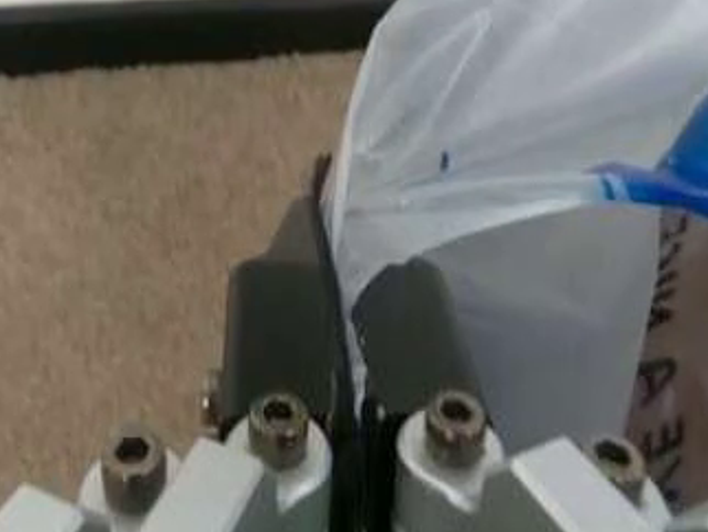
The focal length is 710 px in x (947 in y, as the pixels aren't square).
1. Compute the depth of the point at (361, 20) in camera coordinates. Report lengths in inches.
Along the camera's viewing axis, the point at (361, 20) is 23.5 inches out.
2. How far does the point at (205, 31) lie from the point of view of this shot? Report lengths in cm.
The camera is separated from the point at (205, 31) by 54.8 centimetres.
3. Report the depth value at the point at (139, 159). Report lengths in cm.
The z-distance from the camera to the point at (139, 159) is 52.3 centimetres.
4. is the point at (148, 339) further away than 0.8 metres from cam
no
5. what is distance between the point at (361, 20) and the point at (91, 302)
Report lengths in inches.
The point at (91, 302) lies at a distance from the point at (361, 20) of about 11.1 inches.
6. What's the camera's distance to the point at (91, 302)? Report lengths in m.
The point at (91, 302) has a depth from the camera of 0.472 metres.
